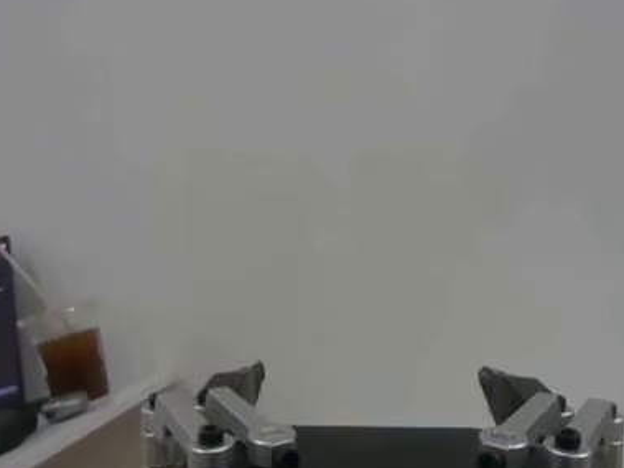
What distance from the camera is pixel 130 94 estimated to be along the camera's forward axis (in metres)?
0.821

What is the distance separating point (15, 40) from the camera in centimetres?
87.2

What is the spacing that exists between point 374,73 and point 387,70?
0.018 m

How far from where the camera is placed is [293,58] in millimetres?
752

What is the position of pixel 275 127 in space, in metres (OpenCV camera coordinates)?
(-0.049, -0.147, 0.761)

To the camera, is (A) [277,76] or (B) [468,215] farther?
(A) [277,76]

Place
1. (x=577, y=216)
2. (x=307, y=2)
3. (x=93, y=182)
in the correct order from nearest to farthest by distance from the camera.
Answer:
(x=577, y=216) < (x=307, y=2) < (x=93, y=182)

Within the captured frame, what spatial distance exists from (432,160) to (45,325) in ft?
1.800

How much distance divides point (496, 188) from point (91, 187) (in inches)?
23.28

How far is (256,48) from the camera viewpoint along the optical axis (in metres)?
0.767

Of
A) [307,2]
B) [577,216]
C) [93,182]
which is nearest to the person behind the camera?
[577,216]

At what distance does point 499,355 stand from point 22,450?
0.551 m

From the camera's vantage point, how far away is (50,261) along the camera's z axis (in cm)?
86.7

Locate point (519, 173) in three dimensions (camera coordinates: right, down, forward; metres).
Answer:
(0.265, -0.077, 0.674)

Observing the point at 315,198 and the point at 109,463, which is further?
the point at 109,463

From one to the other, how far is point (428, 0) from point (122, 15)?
44.7 centimetres

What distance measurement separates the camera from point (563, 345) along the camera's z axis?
66.4cm

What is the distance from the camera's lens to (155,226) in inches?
32.14

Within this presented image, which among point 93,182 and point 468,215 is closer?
point 468,215

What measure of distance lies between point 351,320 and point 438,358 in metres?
0.127

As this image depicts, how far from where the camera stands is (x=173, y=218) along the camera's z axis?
80.8 cm

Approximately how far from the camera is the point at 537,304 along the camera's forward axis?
26.47 inches

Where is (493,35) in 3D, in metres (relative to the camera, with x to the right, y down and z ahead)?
(0.232, -0.253, 0.679)
